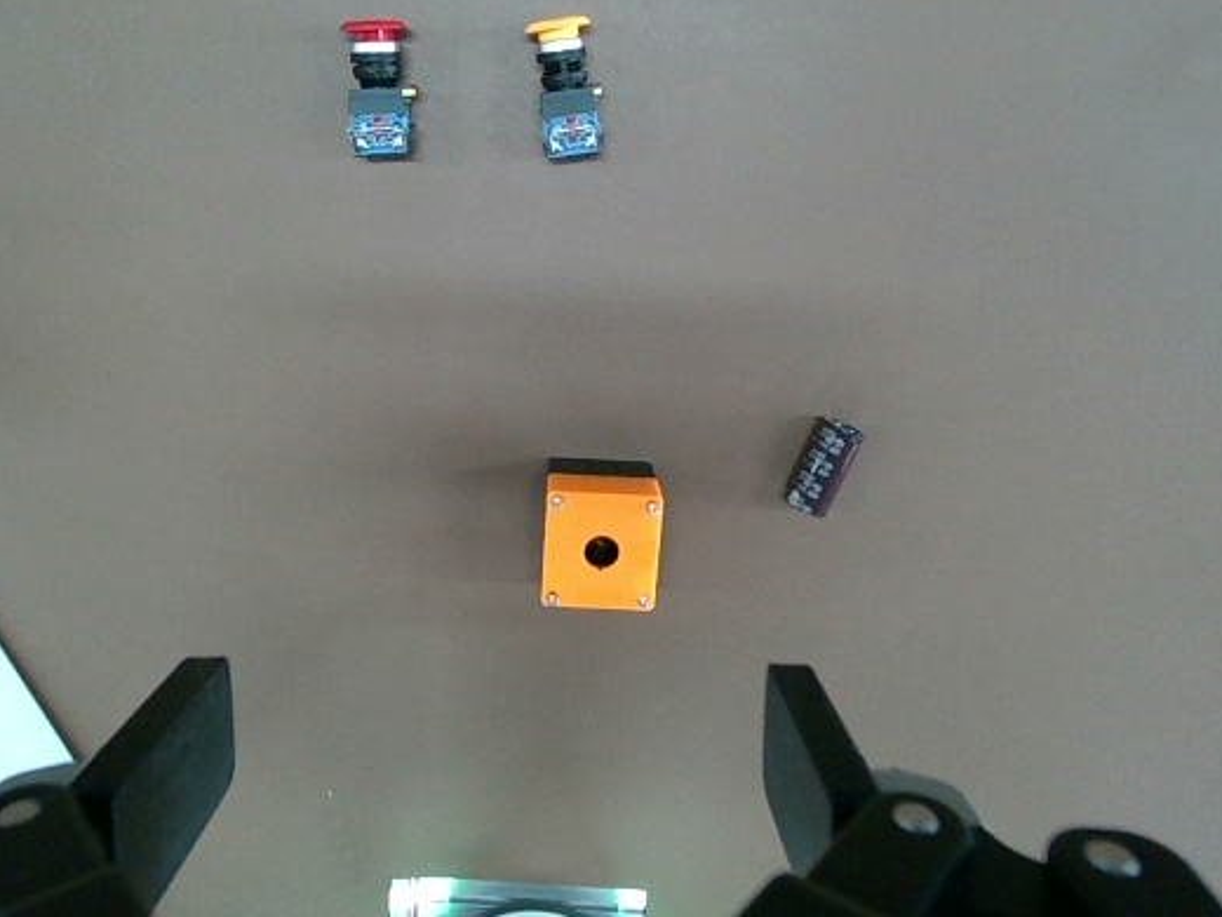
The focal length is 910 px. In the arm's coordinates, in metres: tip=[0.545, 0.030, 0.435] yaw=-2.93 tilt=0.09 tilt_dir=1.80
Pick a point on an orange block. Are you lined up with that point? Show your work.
Orange block: pixel (605, 506)
Where the gripper would land: (543, 312)
Offset right in the image ≈ 0.037 m
Offset up in the image ≈ -0.112 m
Image right, in the arm's axes = (cos(yaw), sin(yaw)) = (cos(-2.93), sin(-2.93)) = (-0.978, -0.210)
Image up, in the arm's axes = (-sin(yaw), cos(yaw)) = (0.210, -0.978)
Move = offset right × image right + offset up × image up = 0.037 × (-0.978, -0.210) + (-0.112) × (0.210, -0.978) = (-0.060, 0.102) m
Goal = tip + move = (0.545, 0.030) + (-0.060, 0.102) = (0.485, 0.132) m
Length of the move = √((-0.060)² + 0.102²) = 0.118 m
Lined up (within 0.02 m)? 0.118 ≥ 0.02, so no
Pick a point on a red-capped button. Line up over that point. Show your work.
Red-capped button: pixel (365, 29)
Where the gripper would land: (543, 312)
Offset right in the image ≈ -0.099 m
Offset up in the image ≈ 0.171 m
Image right, in the arm's axes = (cos(yaw), sin(yaw)) = (cos(-2.93), sin(-2.93)) = (-0.978, -0.210)
Image up, in the arm's axes = (-sin(yaw), cos(yaw)) = (0.210, -0.978)
Move = offset right × image right + offset up × image up = -0.099 × (-0.978, -0.210) + 0.171 × (0.210, -0.978) = (0.133, -0.146) m
Goal = tip + move = (0.545, 0.030) + (0.133, -0.146) = (0.678, -0.116) m
Length of the move = √(0.133² + (-0.146)²) = 0.197 m
Already lined up (within 0.02 m)? 0.197 ≥ 0.02, so no
